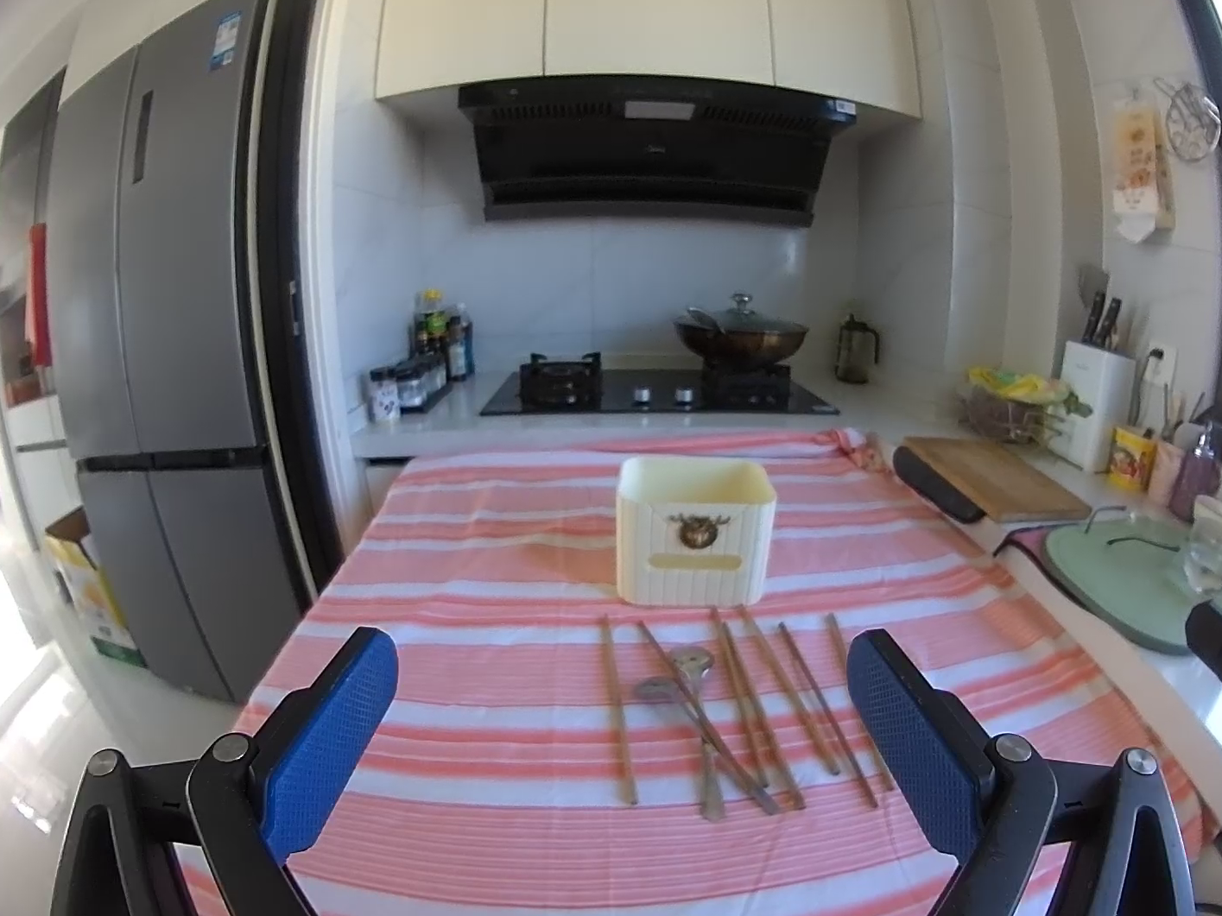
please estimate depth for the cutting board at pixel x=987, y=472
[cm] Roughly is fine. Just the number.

70

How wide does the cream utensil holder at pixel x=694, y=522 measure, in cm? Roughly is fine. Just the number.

15

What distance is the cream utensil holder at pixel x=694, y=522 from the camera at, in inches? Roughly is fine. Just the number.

20

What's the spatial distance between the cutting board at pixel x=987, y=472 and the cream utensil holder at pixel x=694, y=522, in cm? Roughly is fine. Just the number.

55

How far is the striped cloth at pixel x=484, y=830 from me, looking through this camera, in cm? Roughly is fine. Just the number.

30

